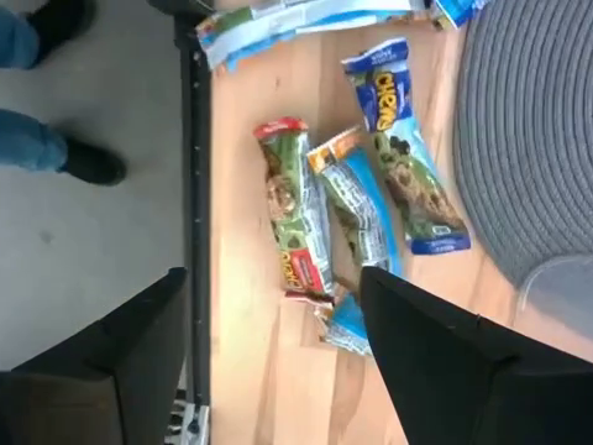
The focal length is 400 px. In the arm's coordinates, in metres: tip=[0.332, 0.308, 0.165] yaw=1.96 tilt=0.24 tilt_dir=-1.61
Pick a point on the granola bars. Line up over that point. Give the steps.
Granola bars: at (347, 211)
Where the gripper would land: (316, 185)
Error right in the image: about 0.020 m
Error up in the image: about -0.016 m
Image right, in the arm's axes = (cos(yaw), sin(yaw)) = (cos(1.96), sin(1.96)) = (-0.379, 0.925)
Image up, in the arm's axes = (-sin(yaw), cos(yaw)) = (-0.925, -0.379)
Move = error right * image right + error up * image up = 0.020 * (-0.379, 0.925) + (-0.016) * (-0.925, -0.379) = (0.007, 0.025) m
New position = tip + move = (0.332, 0.308) + (0.007, 0.025) = (0.339, 0.333) m
Length of the move = sqrt(0.007^2 + 0.025^2) = 0.026 m
Lined up before the move (within 0.02 m)? 0.026 >= 0.02, so no
